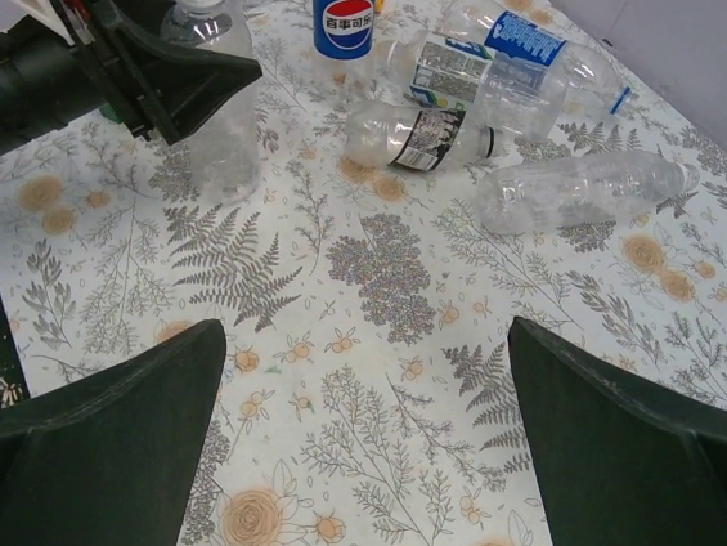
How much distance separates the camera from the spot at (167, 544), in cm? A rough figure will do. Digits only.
11

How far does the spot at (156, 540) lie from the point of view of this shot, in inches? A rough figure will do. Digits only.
4

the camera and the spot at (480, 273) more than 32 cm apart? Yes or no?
yes

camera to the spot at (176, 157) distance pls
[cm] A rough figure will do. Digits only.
50

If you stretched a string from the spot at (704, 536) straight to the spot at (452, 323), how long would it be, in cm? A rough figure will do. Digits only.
37

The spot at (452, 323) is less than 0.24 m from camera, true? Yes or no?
no

